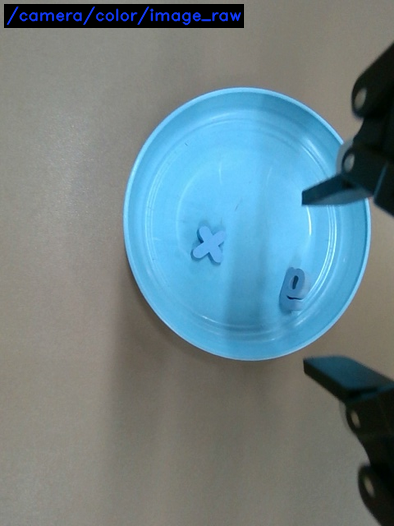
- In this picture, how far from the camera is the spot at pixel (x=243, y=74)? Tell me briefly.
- I'd say 25.4 centimeters.
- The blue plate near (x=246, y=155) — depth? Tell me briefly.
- Looks like 24.9 centimeters.
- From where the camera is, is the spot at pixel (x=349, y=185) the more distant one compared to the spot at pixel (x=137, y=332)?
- no
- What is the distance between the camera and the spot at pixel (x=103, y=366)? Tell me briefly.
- The spot at pixel (x=103, y=366) sits about 22.4 centimeters away.
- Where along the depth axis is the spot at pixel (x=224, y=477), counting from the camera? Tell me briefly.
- It's roughly 24.9 centimeters from the lens.
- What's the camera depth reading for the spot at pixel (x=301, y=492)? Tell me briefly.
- Looks like 26.8 centimeters.
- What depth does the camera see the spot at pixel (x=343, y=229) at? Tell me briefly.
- I'd say 26.7 centimeters.
